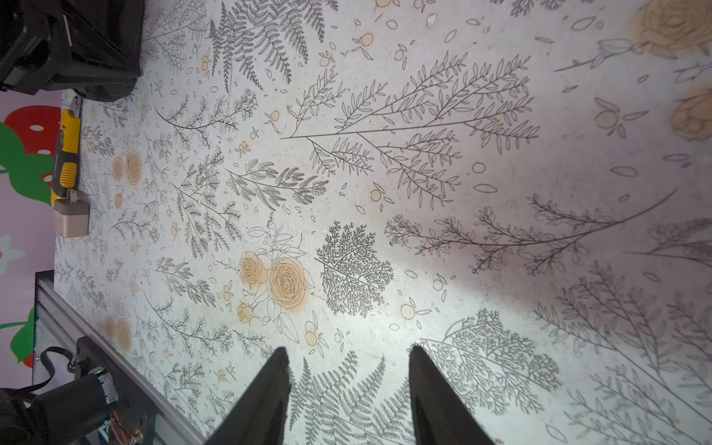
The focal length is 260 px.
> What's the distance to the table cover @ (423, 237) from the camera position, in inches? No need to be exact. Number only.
6
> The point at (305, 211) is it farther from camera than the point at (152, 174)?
No
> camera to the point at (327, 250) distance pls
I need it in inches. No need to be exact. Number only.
8
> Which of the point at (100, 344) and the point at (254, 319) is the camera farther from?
point at (100, 344)
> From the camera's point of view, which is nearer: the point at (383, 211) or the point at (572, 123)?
point at (572, 123)
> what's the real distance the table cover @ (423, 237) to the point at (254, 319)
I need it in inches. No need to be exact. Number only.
6
